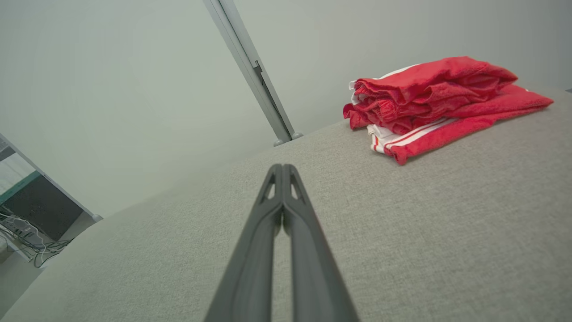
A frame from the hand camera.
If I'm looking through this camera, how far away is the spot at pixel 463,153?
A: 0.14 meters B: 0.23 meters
B
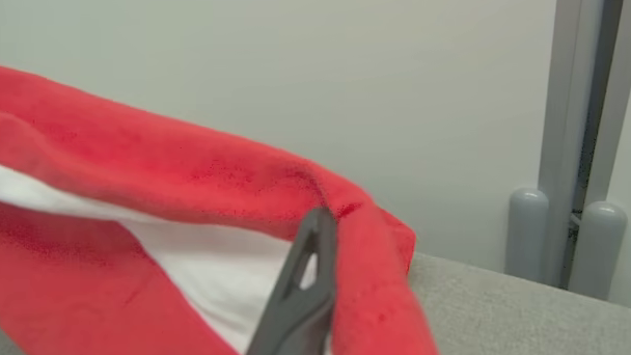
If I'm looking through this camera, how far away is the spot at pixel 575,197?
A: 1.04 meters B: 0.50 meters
B
